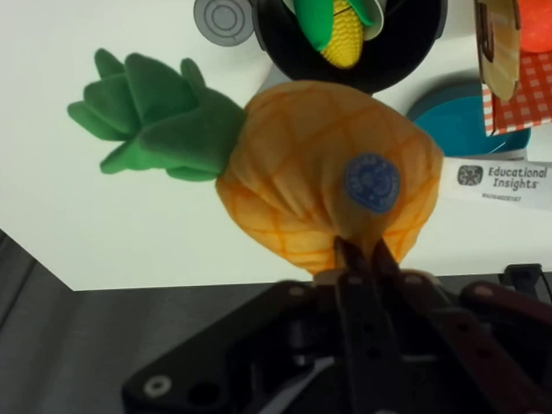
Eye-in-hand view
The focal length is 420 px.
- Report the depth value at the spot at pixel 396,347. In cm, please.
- about 9.1cm
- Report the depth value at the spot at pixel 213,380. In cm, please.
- about 8.8cm
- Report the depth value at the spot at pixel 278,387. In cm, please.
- about 11.5cm
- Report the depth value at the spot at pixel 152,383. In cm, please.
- about 8.7cm
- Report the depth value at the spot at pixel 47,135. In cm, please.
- about 48.1cm
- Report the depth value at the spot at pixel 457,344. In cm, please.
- about 9.1cm
